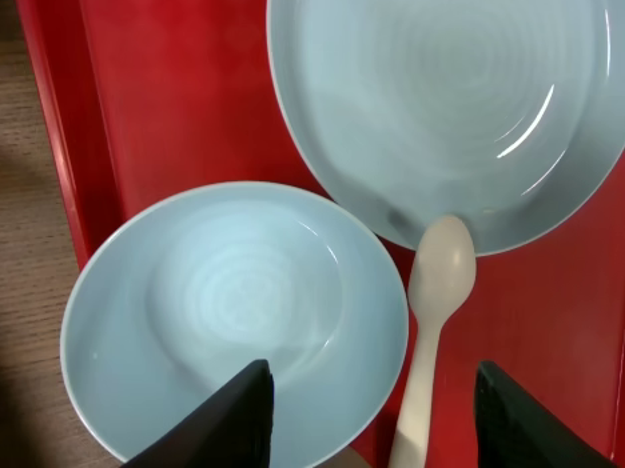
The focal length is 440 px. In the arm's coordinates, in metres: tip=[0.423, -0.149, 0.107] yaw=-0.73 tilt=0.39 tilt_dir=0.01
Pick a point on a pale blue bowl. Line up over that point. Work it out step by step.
Pale blue bowl: at (245, 275)
Spot straight below the gripper: (303, 255)
Error right in the picture ≈ -0.027 m
Error up in the picture ≈ -0.008 m
Picture right, in the arm's axes = (cos(yaw), sin(yaw)) = (cos(-0.73), sin(-0.73)) = (0.745, -0.667)
Picture up, in the arm's axes = (-sin(yaw), cos(yaw)) = (0.667, 0.745)
Move = error right × picture right + error up × picture up = -0.027 × (0.745, -0.667) + (-0.008) × (0.667, 0.745) = (-0.025, 0.012) m
Target = tip + move = (0.423, -0.149) + (-0.025, 0.012) = (0.398, -0.137) m
Length of the move = √((-0.025)² + 0.012²) = 0.028 m
Lined up to begin with (within 0.02 m)? 0.028 ≥ 0.02, so no
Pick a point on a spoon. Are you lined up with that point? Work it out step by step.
Spoon: at (444, 266)
Spot straight below the gripper: (303, 255)
Error right in the picture ≈ 0.057 m
Error up in the picture ≈ -0.001 m
Picture right, in the arm's axes = (cos(yaw), sin(yaw)) = (cos(-0.73), sin(-0.73)) = (0.745, -0.667)
Picture up, in the arm's axes = (-sin(yaw), cos(yaw)) = (0.667, 0.745)
Move = error right × picture right + error up × picture up = 0.057 × (0.745, -0.667) + (-0.001) × (0.667, 0.745) = (0.042, -0.039) m
Target = tip + move = (0.423, -0.149) + (0.042, -0.039) = (0.465, -0.188) m
Length of the move = √(0.042² + (-0.039)²) = 0.057 m
Lined up (within 0.02 m)? 0.057 ≥ 0.02, so no
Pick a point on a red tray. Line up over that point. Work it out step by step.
Red tray: at (150, 54)
Spot straight below the gripper: (303, 255)
Error right in the picture ≈ -0.058 m
Error up in the picture ≈ 0.086 m
Picture right, in the arm's axes = (cos(yaw), sin(yaw)) = (cos(-0.73), sin(-0.73)) = (0.745, -0.667)
Picture up, in the arm's axes = (-sin(yaw), cos(yaw)) = (0.667, 0.745)
Move = error right × picture right + error up × picture up = -0.058 × (0.745, -0.667) + 0.086 × (0.667, 0.745) = (0.014, 0.103) m
Target = tip + move = (0.423, -0.149) + (0.014, 0.103) = (0.437, -0.046) m
Length of the move = √(0.014² + 0.103²) = 0.104 m
Lined up to begin with (within 0.02 m)? 0.104 ≥ 0.02, so no
